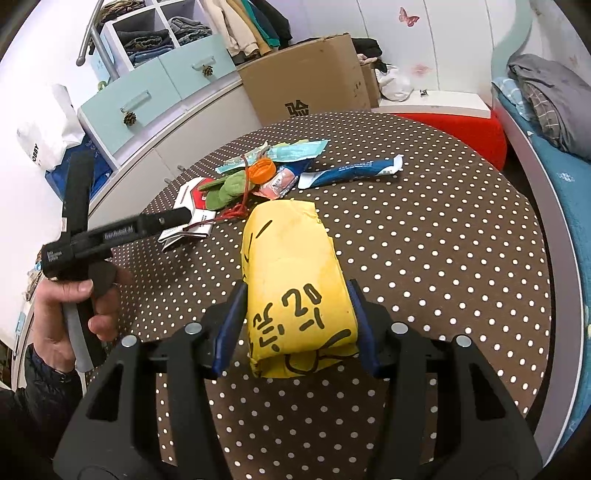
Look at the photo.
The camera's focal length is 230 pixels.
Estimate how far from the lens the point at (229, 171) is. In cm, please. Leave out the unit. 27.8
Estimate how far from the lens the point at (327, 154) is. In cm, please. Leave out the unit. 26.5
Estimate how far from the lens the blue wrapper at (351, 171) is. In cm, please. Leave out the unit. 20.7
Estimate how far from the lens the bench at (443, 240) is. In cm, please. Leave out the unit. 13.9
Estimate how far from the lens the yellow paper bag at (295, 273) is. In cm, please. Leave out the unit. 9.9
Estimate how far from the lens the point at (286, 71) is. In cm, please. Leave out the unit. 75.3
